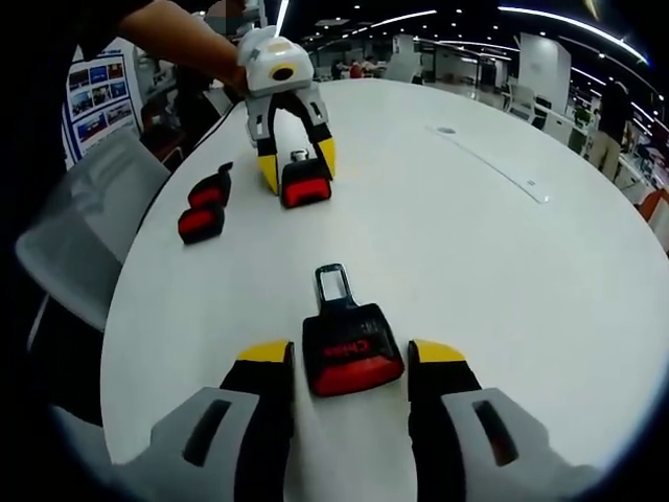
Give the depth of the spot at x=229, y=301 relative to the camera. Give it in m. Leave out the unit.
0.155
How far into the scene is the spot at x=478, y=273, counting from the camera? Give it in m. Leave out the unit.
0.150
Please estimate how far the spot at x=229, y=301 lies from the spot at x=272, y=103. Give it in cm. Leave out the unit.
23.5
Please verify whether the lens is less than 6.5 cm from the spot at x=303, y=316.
no
